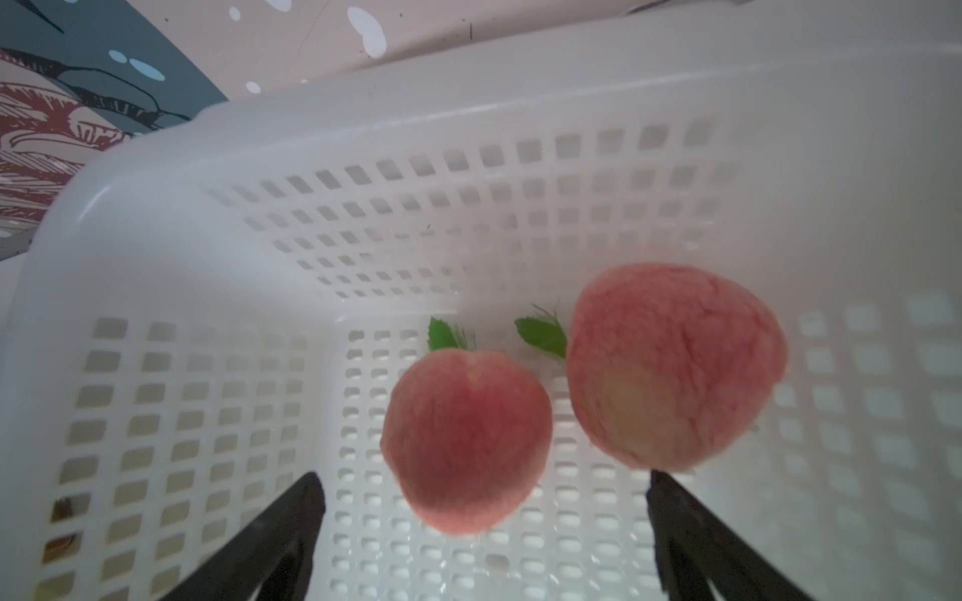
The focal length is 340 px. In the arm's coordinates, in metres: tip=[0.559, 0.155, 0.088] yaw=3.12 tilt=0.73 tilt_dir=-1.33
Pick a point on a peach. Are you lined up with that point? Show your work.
Peach: at (466, 442)
Going straight down, the gripper lands at: (487, 486)
Error right in the picture ≈ -0.006 m
Error up in the picture ≈ 0.011 m
Picture right, in the arm's axes = (cos(yaw), sin(yaw)) = (cos(3.12), sin(3.12)) = (-1.000, 0.022)
Picture up, in the arm's axes = (-sin(yaw), cos(yaw)) = (-0.022, -1.000)
Move = error right · picture right + error up · picture up = -0.006 · (-1.000, 0.022) + 0.011 · (-0.022, -1.000) = (0.006, -0.011) m
Target = tip + move = (0.559, 0.155) + (0.006, -0.011) = (0.565, 0.144) m
Distance to move = √(0.006² + (-0.011)²) = 0.013 m
Lined up (within 0.02 m)? 0.013 < 0.02, so yes
